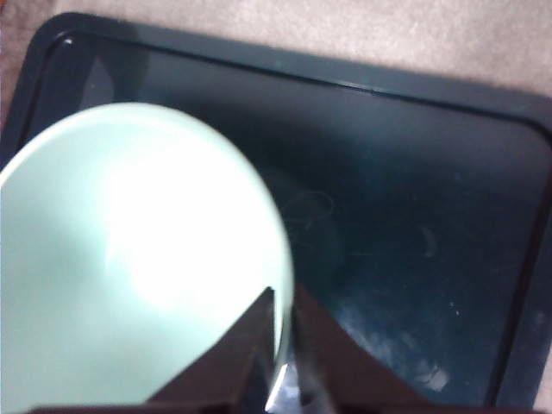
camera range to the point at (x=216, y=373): 8 cm
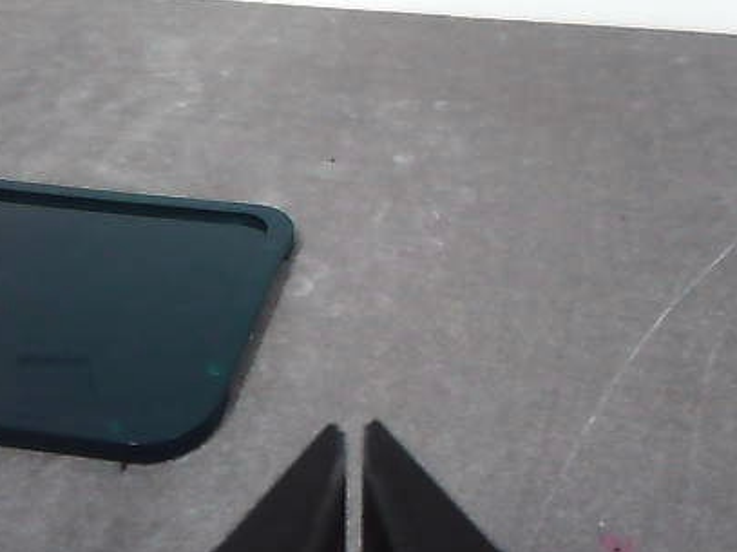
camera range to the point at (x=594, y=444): 29 cm
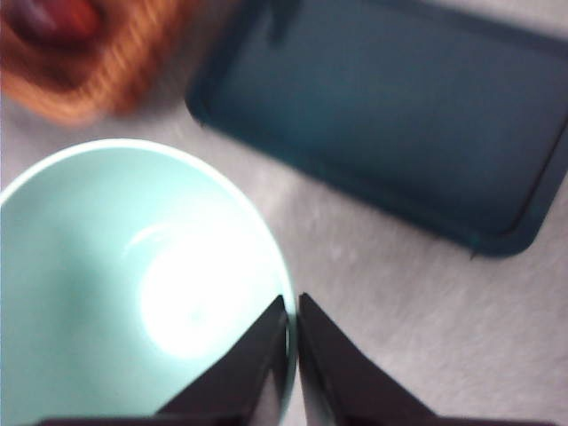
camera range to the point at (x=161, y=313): 18 cm
